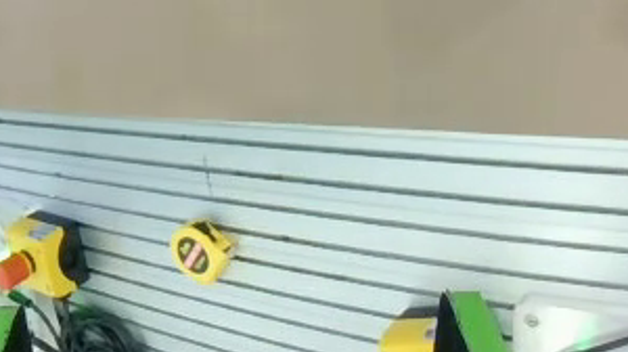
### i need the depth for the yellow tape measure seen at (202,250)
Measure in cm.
Somewhere near 72.4 cm.

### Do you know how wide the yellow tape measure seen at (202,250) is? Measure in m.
Around 0.058 m, I'd say.

